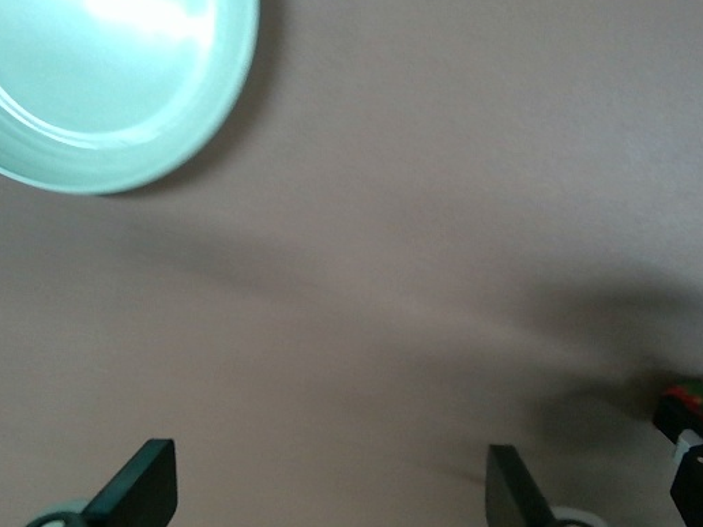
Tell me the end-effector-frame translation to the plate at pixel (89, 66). left 13.8 centimetres, up 16.3 centimetres, forward 13.2 centimetres
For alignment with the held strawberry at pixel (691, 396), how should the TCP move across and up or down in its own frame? right 20.0 centimetres, down 2.1 centimetres
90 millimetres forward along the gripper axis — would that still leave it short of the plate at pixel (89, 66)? yes
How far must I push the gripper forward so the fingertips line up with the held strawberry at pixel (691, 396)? 13.9 centimetres
